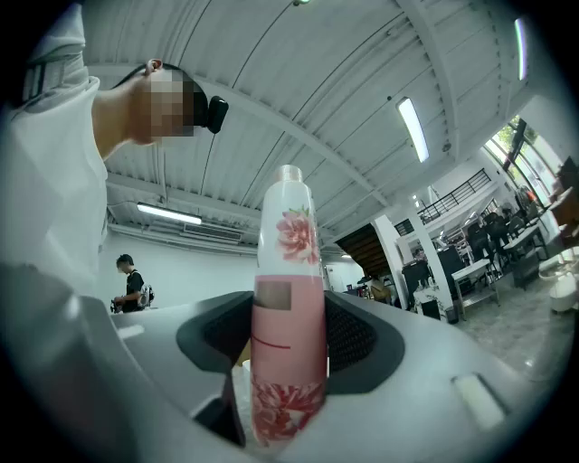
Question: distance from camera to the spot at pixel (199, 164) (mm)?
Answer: around 1576 mm

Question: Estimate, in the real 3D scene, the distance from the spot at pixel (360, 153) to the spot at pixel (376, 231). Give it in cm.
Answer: around 223.5 cm

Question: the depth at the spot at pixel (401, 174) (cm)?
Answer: around 214.3 cm

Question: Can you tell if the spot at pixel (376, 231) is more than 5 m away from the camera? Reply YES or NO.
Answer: NO

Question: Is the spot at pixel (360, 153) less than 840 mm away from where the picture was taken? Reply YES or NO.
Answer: NO

